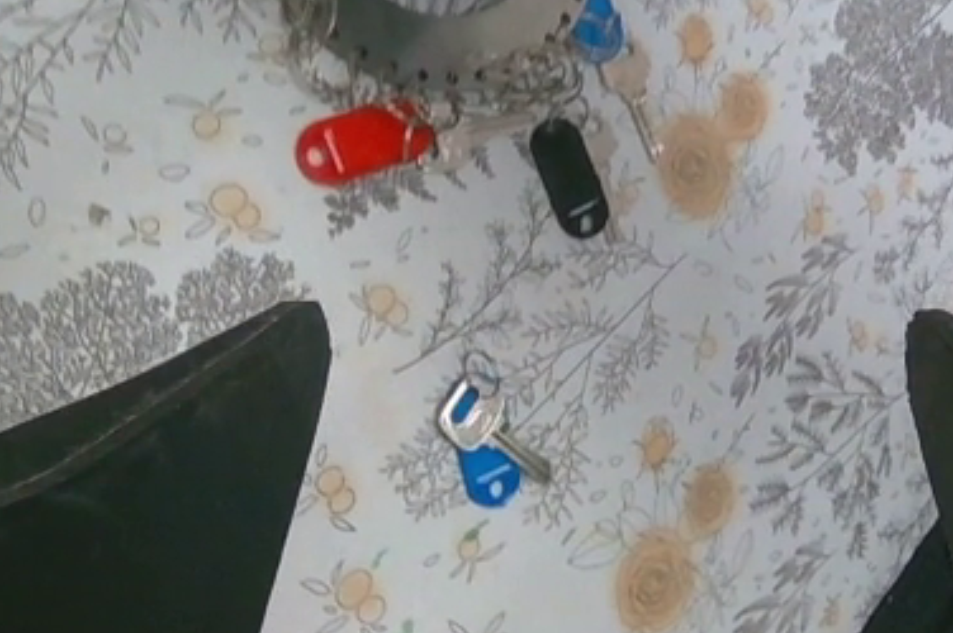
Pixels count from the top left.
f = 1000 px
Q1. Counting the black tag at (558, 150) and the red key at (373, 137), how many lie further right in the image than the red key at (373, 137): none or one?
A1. one

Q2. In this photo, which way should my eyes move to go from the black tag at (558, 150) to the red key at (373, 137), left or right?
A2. left

